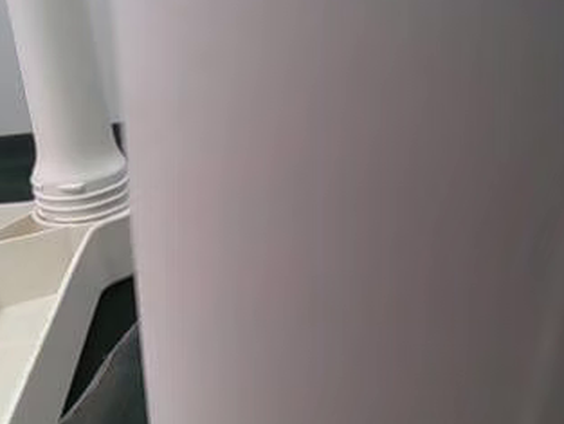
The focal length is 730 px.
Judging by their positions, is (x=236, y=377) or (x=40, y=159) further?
(x=40, y=159)

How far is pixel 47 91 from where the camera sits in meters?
0.36

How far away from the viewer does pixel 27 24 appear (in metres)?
0.35

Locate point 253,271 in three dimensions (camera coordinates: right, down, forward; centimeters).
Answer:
(-0.2, 0.4, 5.4)

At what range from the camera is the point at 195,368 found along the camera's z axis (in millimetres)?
60

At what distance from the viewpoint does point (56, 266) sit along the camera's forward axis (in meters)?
0.35

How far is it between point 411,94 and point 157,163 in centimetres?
2.1

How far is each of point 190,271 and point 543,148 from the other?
2.8 centimetres

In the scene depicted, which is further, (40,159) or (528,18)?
(40,159)

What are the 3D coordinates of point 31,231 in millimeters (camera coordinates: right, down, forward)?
(-127, 10, 374)

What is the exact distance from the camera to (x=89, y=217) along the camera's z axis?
1.202 feet

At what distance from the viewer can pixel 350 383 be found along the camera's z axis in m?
0.05

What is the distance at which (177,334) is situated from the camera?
6.0 centimetres

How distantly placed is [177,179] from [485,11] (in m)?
0.03

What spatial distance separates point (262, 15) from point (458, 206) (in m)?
0.02

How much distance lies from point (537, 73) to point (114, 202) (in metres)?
0.34

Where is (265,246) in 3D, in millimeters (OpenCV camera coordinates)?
(-1, 3, 53)

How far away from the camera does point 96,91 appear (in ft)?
1.22

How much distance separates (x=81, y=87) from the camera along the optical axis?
0.36 m
